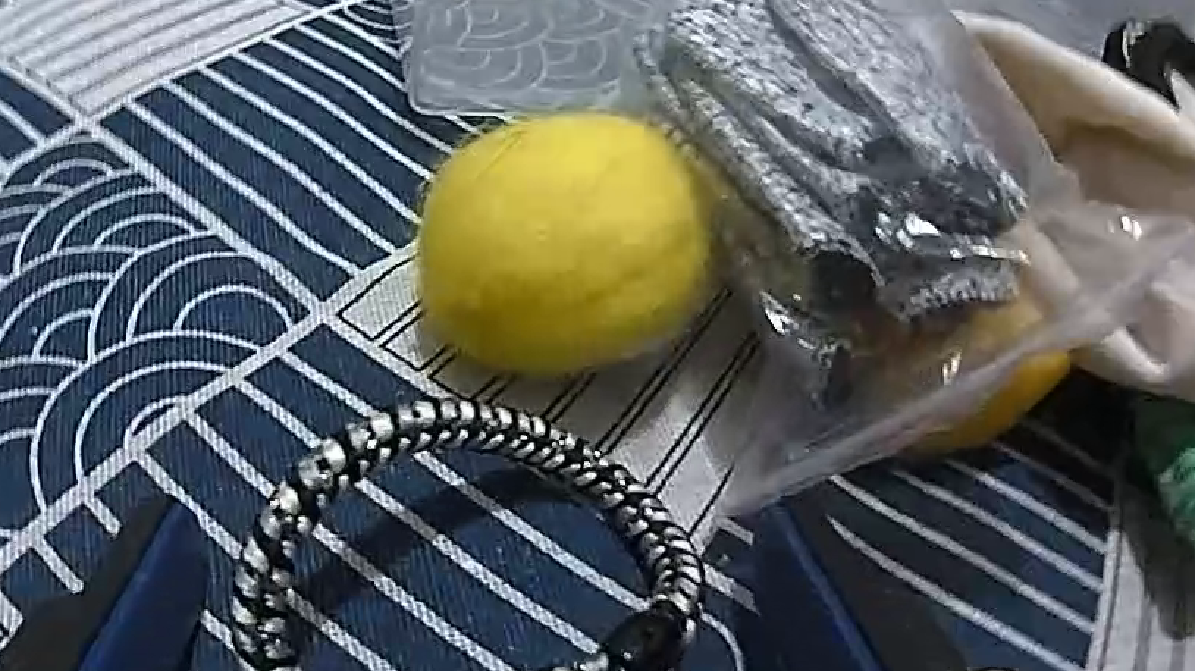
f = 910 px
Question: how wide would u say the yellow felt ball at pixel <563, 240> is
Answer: 4.6 centimeters

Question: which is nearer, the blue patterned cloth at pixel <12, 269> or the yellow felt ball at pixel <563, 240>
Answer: the yellow felt ball

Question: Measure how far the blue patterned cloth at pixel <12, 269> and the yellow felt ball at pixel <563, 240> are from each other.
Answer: 10.0 centimeters

